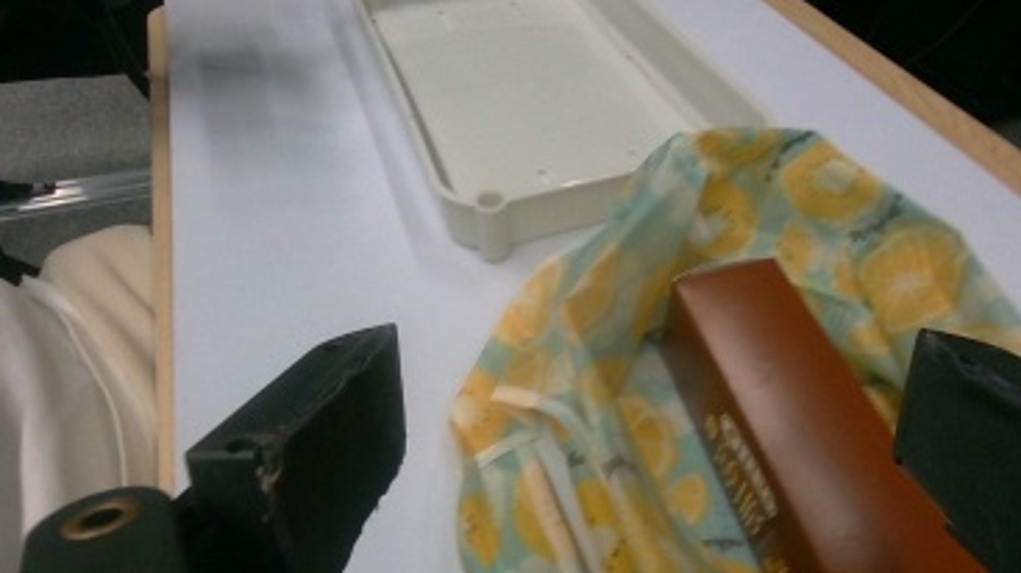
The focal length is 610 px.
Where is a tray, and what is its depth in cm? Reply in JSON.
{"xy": [552, 84], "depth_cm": 44.3}
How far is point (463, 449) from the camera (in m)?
0.251
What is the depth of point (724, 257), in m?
0.296
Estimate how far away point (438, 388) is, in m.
0.275
